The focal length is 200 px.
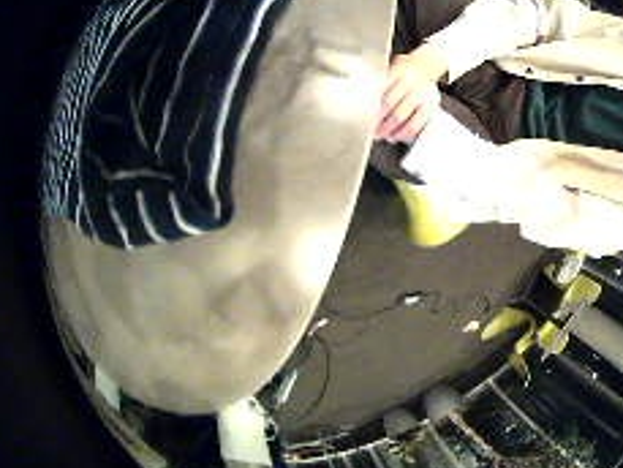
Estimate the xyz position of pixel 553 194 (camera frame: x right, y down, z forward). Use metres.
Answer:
(0.312, -0.044, 0.136)

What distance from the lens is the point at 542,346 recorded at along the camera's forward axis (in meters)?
1.344

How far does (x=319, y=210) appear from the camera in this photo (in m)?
0.139

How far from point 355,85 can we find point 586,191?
37.6 centimetres

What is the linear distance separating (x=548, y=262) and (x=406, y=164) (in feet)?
9.764

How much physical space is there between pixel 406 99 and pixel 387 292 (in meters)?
1.173

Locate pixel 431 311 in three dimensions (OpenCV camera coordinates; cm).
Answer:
(83.8, 62.3, 132.3)

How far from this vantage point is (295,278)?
0.160 m

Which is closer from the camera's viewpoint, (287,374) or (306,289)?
(306,289)

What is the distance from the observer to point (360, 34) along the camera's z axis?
91mm

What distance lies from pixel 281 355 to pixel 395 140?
0.905 feet

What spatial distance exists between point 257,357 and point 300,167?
18.1 cm

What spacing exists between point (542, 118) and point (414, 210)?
38.9 centimetres

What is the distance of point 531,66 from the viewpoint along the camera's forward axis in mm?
131

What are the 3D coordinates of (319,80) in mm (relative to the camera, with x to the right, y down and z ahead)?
(-3, -89, 105)

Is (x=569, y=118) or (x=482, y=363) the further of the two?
(x=482, y=363)

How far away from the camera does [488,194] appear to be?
0.625 ft

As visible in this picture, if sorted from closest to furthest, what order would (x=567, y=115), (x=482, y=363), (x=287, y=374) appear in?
(x=567, y=115), (x=287, y=374), (x=482, y=363)

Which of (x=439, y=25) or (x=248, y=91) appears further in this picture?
(x=439, y=25)

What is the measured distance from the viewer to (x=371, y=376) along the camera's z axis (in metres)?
1.633

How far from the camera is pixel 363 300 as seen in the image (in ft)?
3.890

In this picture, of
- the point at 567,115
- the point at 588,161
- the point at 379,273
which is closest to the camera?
the point at 588,161

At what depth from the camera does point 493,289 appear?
1.353 meters
